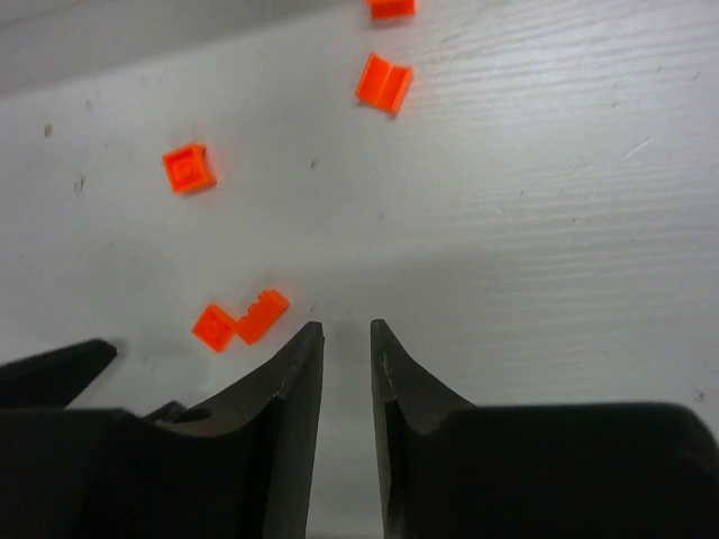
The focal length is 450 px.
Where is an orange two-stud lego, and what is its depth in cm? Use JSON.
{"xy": [383, 87], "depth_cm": 15.9}
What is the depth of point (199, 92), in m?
0.18
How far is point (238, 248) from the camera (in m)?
0.19
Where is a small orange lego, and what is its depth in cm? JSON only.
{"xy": [188, 173], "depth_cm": 17.6}
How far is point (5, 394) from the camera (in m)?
0.16
